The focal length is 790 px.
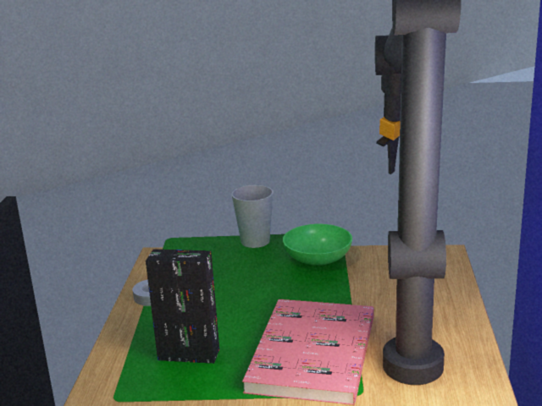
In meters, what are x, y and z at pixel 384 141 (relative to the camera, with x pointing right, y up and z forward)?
(0.215, 0.117, 1.508)

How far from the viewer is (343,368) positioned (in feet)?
3.871

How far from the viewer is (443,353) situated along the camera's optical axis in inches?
46.65

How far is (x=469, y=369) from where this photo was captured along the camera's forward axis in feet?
3.936

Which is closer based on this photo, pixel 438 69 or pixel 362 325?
pixel 438 69

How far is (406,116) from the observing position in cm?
101.7

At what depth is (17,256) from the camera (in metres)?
1.634

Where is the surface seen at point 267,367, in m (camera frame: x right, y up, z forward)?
(-0.006, -0.247, 1.191)

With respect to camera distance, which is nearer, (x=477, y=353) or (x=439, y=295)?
(x=477, y=353)

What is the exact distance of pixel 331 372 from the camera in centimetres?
117.1

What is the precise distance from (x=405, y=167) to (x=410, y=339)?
0.271 metres

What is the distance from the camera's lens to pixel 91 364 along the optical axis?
126.0 cm

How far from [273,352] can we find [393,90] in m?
0.529

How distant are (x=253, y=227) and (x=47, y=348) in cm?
148.0

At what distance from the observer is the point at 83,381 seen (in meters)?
1.217

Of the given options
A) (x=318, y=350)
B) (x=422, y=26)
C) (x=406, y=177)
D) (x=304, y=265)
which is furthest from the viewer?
(x=304, y=265)

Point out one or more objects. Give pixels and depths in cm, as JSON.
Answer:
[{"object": "cup", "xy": [253, 214], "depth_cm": 157.6}, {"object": "bowl", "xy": [318, 244], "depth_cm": 159.6}, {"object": "box", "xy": [183, 305], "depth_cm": 121.0}, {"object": "book", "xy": [312, 352], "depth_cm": 122.2}]

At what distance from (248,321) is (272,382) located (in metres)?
0.210
